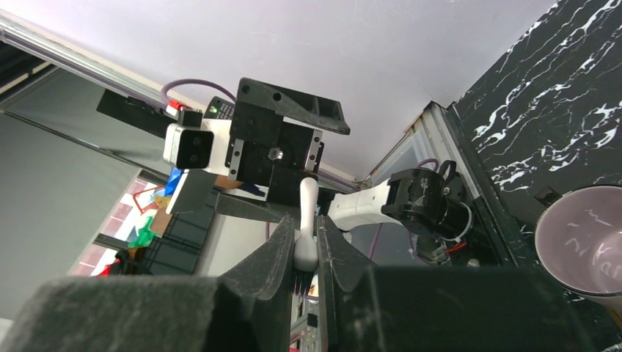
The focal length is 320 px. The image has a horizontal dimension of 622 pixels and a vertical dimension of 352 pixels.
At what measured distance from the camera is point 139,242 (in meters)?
2.44

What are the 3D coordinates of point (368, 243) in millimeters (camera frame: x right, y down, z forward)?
(131, 148, 730)

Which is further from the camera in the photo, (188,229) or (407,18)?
(188,229)

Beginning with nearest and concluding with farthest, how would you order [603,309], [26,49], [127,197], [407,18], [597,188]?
[597,188]
[603,309]
[407,18]
[26,49]
[127,197]

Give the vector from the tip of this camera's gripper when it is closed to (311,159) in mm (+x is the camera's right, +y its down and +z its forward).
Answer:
(2, -40, 196)

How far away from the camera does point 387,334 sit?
0.03m

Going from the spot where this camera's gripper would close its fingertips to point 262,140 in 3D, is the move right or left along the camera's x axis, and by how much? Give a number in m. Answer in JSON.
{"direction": "left", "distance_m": 0.048}

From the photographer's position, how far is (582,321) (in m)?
0.32

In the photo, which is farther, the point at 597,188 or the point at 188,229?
the point at 188,229

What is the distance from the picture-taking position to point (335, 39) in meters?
0.64

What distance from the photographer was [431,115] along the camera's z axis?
0.71 meters

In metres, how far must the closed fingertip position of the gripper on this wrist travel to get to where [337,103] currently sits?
0.20

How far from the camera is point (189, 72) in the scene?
70.4 centimetres

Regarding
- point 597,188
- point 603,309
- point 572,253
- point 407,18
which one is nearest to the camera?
point 597,188

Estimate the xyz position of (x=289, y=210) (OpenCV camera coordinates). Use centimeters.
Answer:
(-2.2, 3.1, 31.9)

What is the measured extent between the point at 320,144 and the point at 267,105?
75 millimetres

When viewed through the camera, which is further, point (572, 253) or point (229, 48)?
point (229, 48)

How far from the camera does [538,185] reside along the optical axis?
0.42 meters

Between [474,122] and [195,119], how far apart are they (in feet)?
1.61

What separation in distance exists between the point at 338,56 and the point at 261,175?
425 millimetres

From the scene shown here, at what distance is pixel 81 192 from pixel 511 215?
297.8cm

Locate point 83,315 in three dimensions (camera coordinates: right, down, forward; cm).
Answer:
(-2.3, 1.4, 3.1)

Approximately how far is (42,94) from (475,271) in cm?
360.3

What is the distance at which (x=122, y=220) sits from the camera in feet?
8.48

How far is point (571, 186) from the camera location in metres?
0.38

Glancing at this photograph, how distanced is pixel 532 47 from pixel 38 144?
325.3 cm

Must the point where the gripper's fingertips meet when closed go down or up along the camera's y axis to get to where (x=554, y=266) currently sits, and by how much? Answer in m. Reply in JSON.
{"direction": "down", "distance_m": 0.055}
